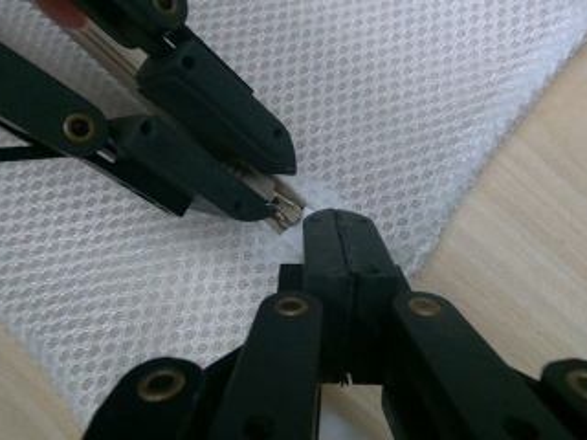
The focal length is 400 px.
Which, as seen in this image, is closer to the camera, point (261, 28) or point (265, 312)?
point (265, 312)

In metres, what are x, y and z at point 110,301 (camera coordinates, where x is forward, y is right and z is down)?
(0.118, -0.053, 0.024)

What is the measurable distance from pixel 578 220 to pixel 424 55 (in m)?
0.070

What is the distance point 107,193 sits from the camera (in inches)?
4.91

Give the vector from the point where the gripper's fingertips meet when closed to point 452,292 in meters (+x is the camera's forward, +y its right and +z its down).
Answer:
(0.003, 0.036, 0.015)

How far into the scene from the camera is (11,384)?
117mm

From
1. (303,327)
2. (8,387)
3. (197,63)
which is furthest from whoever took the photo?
(8,387)

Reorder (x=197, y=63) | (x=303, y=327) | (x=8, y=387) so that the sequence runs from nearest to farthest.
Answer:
(x=303, y=327) < (x=197, y=63) < (x=8, y=387)

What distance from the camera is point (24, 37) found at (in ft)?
0.444

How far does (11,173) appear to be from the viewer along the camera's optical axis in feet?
0.420

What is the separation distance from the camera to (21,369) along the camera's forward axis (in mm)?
117

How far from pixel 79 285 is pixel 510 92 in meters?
0.146

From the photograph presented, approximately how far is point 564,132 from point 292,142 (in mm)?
86

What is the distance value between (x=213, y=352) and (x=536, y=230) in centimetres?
9.9

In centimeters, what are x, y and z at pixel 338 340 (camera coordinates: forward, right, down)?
(7.2, 0.8, 2.2)

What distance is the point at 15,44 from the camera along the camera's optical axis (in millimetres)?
135

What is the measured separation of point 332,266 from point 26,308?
99 millimetres

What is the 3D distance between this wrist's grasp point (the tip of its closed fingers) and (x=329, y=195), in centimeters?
1.6

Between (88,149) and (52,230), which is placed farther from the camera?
(52,230)

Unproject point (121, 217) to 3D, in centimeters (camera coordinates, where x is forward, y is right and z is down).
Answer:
(12.3, -5.2, -0.1)

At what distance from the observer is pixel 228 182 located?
0.099 m

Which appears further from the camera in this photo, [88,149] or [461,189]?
[461,189]

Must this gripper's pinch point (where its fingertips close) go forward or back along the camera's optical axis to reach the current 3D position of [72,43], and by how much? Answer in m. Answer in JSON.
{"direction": "forward", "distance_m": 0.021}

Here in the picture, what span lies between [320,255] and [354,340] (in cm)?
1.7

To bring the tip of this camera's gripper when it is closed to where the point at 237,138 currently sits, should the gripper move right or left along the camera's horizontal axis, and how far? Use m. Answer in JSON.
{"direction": "left", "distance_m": 0.026}

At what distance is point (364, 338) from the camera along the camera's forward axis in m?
0.072

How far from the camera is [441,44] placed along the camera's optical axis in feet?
0.425
